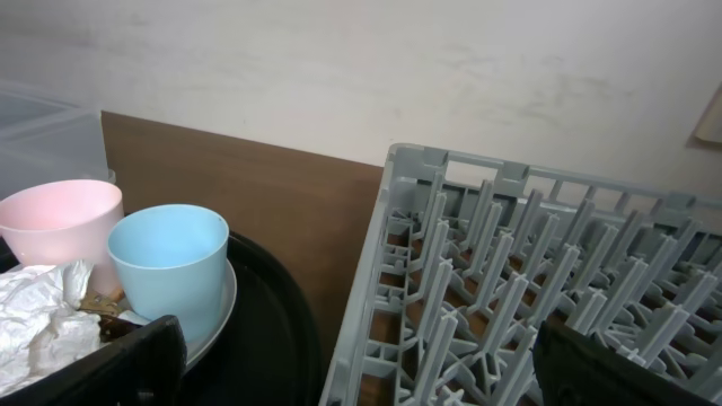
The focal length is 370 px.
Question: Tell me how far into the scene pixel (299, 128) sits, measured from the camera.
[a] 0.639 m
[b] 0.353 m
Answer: a

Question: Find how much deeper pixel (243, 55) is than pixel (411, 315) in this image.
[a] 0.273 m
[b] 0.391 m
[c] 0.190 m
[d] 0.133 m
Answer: a

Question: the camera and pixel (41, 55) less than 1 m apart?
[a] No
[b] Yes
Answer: b

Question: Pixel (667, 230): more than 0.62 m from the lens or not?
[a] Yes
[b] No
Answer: b

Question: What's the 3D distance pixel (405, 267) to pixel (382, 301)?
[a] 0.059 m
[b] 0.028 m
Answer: a

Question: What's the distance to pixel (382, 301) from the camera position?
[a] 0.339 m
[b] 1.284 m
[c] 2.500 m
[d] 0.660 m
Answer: a

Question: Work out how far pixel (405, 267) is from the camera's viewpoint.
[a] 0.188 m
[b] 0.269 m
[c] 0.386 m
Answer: c

